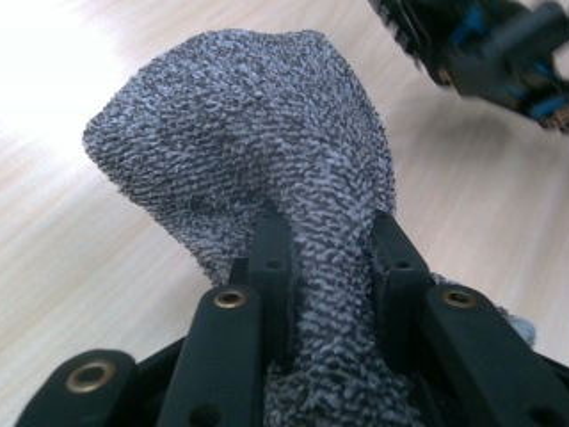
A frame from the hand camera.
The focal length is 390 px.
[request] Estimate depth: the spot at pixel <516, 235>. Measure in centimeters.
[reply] Its depth is about 22.1cm.
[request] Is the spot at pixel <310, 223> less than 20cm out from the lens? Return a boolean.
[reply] true
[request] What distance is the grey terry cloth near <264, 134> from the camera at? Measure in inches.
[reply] Estimated at 3.7in.
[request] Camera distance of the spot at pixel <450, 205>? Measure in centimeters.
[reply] Approximately 23.0cm.
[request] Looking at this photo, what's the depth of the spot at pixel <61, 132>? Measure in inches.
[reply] Approximately 9.4in.
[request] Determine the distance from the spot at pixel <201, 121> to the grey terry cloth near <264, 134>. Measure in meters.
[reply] I get 0.016m.
